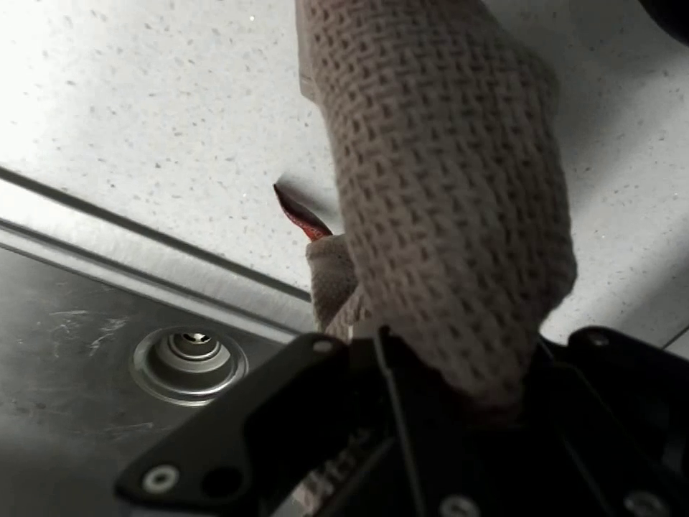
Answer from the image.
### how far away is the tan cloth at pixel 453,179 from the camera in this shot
4.5 inches

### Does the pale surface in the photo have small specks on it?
Yes, the pale surface has small specks scattered across it.

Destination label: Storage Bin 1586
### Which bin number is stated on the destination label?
The destination label states bin number 1586.

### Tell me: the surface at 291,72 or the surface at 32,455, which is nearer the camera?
The surface at 291,72

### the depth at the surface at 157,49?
9.4 inches

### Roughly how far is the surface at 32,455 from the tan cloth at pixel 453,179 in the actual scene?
24.7 inches

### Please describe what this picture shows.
A black gripper is holding a tan woven cloth above a pale speckled countertop, beside a metal sink with a drain.

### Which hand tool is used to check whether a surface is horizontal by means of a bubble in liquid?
A spirit level.

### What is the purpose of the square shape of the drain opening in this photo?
The drain opening is round rather than square.

